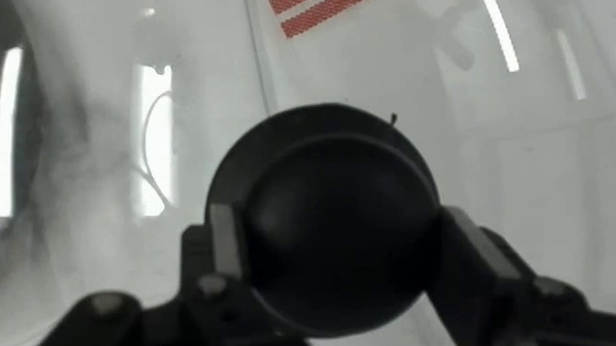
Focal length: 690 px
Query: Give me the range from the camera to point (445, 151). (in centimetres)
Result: Estimated at 40.0 cm.
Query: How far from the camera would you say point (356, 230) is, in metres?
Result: It's roughly 0.159 m from the lens.
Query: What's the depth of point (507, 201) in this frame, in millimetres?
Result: 408 mm, roughly.
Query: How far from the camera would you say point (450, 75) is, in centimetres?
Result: About 39.5 cm from the camera.
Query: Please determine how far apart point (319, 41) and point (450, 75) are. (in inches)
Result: Around 2.9 in, point to point.
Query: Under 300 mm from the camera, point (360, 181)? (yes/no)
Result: Yes
